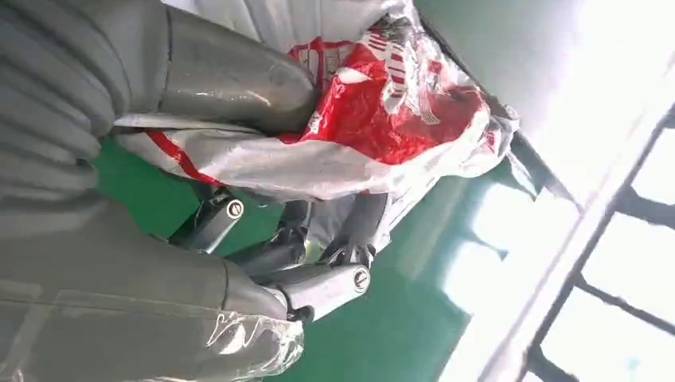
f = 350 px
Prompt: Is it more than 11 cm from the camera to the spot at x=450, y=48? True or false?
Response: true

